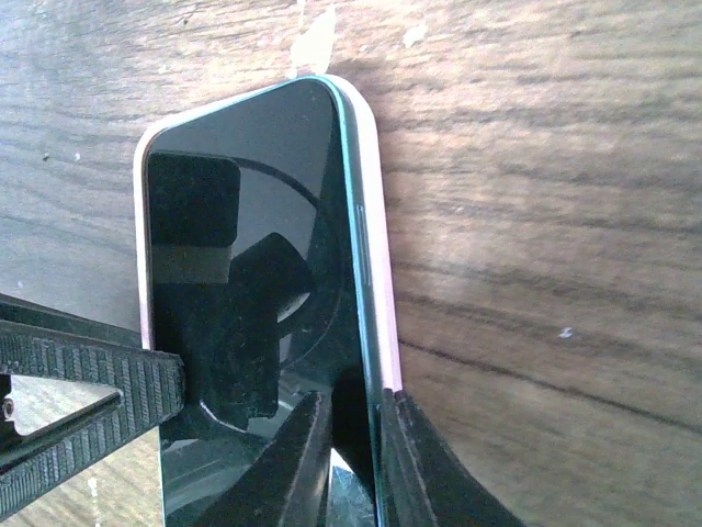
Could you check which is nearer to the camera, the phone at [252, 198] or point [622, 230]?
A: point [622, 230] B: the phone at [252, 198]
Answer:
A
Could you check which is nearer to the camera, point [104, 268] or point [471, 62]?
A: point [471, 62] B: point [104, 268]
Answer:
A
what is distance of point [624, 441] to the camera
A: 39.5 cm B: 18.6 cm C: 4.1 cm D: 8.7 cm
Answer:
D
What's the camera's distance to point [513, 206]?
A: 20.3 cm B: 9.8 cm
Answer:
B
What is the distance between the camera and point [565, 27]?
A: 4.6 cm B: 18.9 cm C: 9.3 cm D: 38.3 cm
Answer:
C
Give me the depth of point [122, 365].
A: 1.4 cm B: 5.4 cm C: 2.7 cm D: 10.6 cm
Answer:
D
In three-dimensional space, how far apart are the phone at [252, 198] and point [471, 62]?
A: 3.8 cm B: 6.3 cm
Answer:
B
